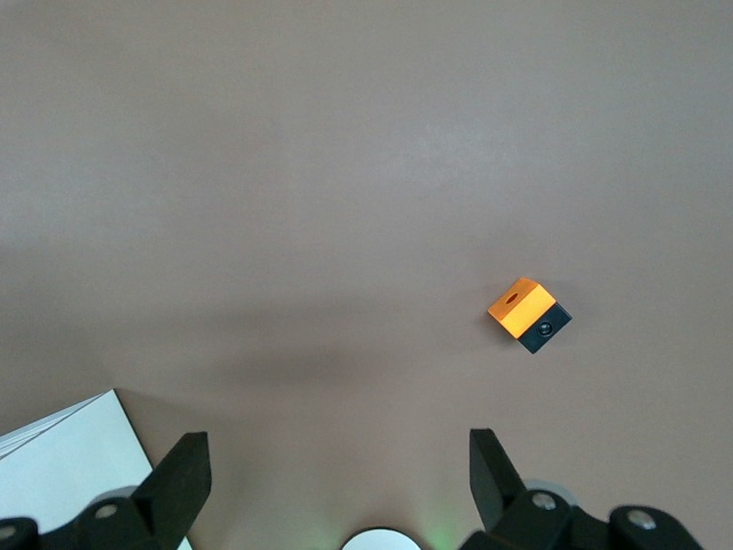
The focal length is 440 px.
[request] Quick one: depth of the block at pixel (527, 313)?
[reply] I'd estimate 57.7 cm.
[request] Checking: how far is the block at pixel (527, 313) from the point at (328, 96)?
[reply] I get 40.1 cm.
[request] What depth does the camera see the point at (629, 67) at?
[reply] That's 59.9 cm.
[request] Roughly how far is the point at (136, 125) from the point at (17, 295) in the actual scene?
[reply] 32.2 cm or so.
[request] What distance is there between the point at (93, 118) and the point at (629, 67)?
[reply] roughly 75.6 cm
[request] Is the gap between the camera and the point at (136, 125) smaller than 200 cm?
[reply] yep
